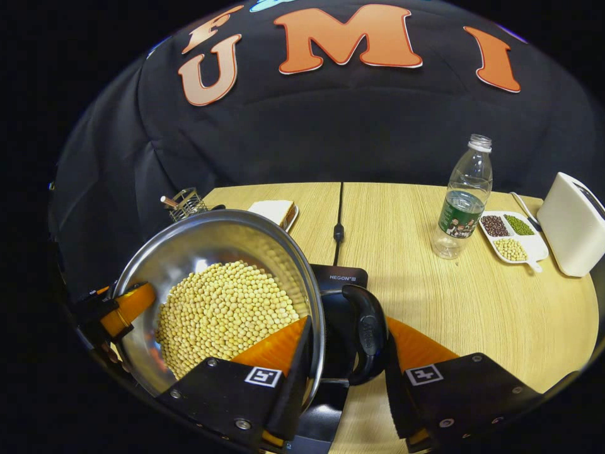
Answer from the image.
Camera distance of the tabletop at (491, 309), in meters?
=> approx. 0.184 m
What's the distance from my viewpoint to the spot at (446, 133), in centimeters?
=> approx. 41.0 cm
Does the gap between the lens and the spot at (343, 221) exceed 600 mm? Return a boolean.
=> false
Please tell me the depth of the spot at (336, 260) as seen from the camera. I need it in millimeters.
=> approx. 339 mm
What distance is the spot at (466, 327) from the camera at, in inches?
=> approx. 7.1 in
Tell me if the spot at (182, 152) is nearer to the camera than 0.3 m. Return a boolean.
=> false
